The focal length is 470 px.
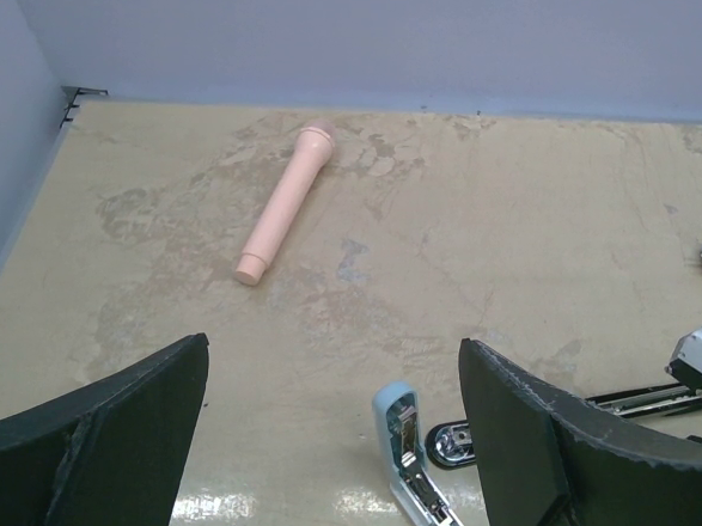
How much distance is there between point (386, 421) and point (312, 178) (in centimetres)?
31.8

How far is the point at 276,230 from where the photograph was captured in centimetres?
48.2

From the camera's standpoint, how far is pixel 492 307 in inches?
18.71

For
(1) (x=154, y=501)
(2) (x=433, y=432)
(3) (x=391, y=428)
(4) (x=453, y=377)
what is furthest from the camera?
(4) (x=453, y=377)

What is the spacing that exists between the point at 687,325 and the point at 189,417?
1.745 ft

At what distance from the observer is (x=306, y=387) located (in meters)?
0.411

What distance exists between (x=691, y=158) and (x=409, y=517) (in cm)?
63.1

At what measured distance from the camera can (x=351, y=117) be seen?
25.36 inches

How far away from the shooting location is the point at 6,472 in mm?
61

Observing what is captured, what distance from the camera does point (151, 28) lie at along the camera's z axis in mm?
591

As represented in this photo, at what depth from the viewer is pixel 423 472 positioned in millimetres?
339

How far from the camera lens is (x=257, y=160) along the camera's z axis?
578 millimetres

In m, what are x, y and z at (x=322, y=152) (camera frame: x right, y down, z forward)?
(-0.033, -0.129, 0.547)

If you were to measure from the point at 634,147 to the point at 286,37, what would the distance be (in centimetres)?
50.7

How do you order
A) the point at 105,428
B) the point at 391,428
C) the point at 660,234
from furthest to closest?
the point at 660,234, the point at 391,428, the point at 105,428

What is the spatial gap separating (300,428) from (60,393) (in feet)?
0.675

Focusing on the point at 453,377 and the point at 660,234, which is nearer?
the point at 453,377

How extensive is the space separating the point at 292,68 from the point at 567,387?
0.521 metres

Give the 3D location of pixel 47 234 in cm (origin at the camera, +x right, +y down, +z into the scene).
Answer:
(-31.8, -3.0, 49.0)

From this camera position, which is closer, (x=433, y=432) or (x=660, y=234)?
(x=433, y=432)

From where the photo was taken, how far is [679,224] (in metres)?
0.568

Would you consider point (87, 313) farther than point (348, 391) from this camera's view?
Yes

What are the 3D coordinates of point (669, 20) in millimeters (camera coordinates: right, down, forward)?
(419, -319, 604)
